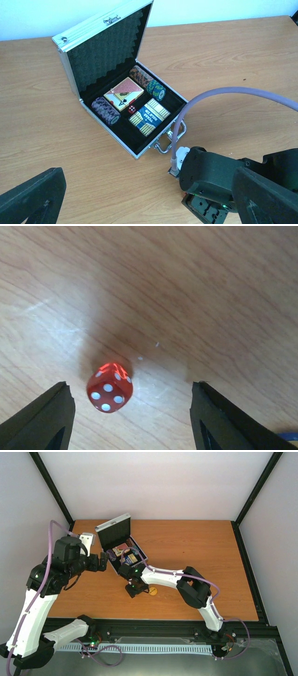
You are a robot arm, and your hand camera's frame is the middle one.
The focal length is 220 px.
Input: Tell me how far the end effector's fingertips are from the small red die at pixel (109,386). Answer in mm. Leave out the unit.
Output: 11
